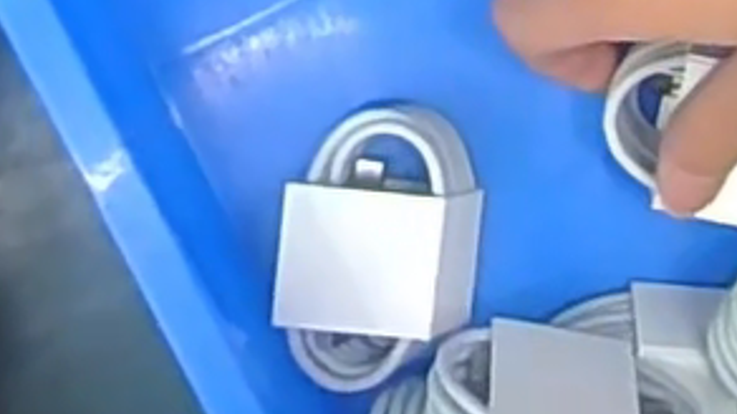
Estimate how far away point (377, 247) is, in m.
0.345
